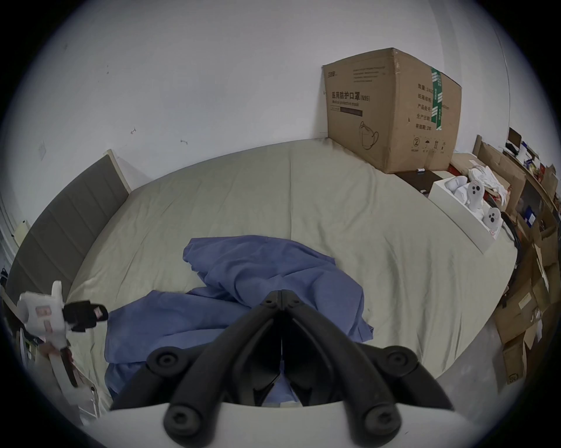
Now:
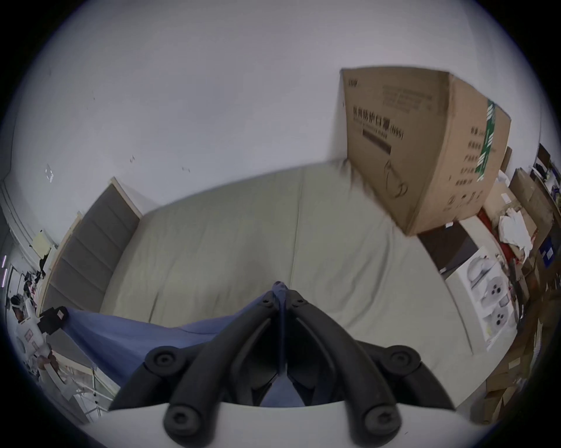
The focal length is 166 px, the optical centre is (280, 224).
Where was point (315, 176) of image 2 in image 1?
[301, 146]
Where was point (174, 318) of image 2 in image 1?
[163, 249]
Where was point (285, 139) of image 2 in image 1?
[275, 118]
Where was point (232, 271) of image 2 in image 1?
[232, 200]
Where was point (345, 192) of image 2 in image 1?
[328, 153]
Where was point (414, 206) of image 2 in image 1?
[386, 145]
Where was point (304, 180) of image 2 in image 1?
[292, 148]
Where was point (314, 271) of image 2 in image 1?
[310, 190]
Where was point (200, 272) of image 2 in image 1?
[198, 207]
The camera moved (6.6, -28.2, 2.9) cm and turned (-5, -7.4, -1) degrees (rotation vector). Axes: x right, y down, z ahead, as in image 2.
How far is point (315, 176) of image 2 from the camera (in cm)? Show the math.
Match in image 1: (301, 146)
Lens distortion: too large to triangulate
Depth by eye ≈ 78.6 cm
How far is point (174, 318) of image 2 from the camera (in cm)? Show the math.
Match in image 1: (163, 249)
Lens distortion: too large to triangulate
Depth by eye ≈ 41.5 cm
